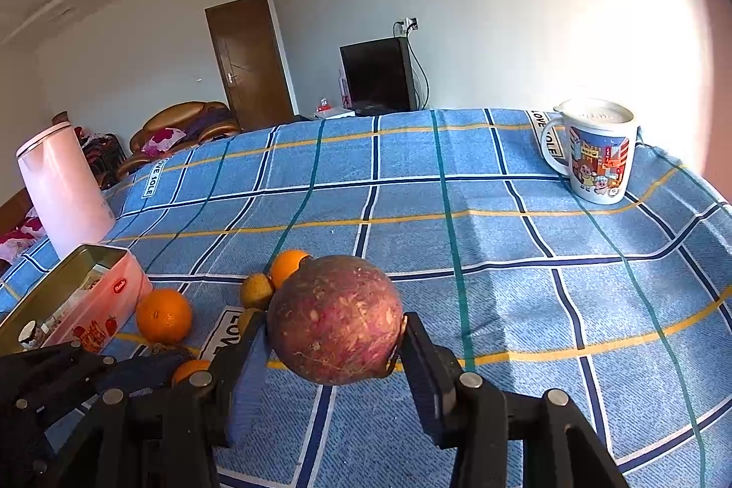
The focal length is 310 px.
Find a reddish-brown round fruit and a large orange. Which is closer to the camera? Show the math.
Reddish-brown round fruit: pixel (336, 314), depth ≈ 9.4 cm
Large orange: pixel (162, 314), depth ≈ 19.4 cm
Compare the depths: 9.4 < 19.4
Answer: reddish-brown round fruit
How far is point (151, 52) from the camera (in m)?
3.044
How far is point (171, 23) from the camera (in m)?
2.969
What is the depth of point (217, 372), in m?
0.079
